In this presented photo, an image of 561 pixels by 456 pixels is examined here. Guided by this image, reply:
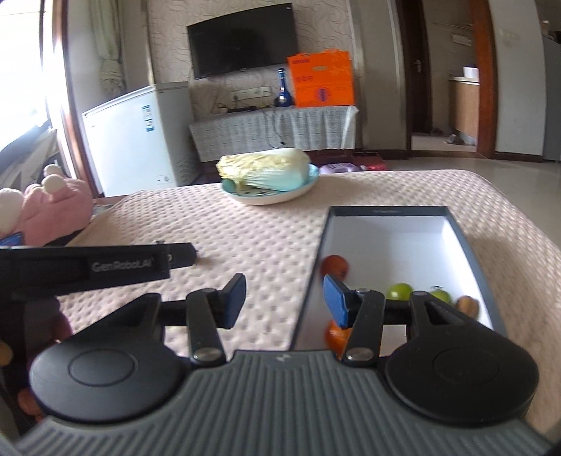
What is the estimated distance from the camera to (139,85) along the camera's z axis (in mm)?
1999

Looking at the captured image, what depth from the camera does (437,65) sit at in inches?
98.96

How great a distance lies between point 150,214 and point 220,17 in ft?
6.47

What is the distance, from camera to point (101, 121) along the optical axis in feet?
5.18

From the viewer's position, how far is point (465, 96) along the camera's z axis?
228.1 centimetres

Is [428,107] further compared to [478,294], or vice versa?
[428,107]

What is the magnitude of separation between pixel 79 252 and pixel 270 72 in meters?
2.16

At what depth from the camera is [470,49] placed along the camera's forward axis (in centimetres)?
225.6

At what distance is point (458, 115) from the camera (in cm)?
255.7

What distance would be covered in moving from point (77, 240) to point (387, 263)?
60.0cm

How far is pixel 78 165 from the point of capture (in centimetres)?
178.5

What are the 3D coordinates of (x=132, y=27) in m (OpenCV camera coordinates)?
(-1.472, -1.813, 1.689)

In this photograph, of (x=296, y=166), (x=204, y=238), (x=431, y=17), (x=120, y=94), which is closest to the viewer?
(x=204, y=238)

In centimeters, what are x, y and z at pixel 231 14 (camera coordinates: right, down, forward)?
(-43.0, -161.8, 160.7)

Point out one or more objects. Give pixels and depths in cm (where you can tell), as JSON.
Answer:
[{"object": "kiwi", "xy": [468, 304], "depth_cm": 18.4}, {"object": "orange", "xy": [336, 334]}, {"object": "red fruit", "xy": [334, 265], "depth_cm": 26.7}, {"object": "pink plush toy", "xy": [52, 210]}, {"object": "grey box", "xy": [311, 280], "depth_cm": 24.4}]

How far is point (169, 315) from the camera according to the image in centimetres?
7.9

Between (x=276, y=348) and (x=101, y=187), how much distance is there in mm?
2377
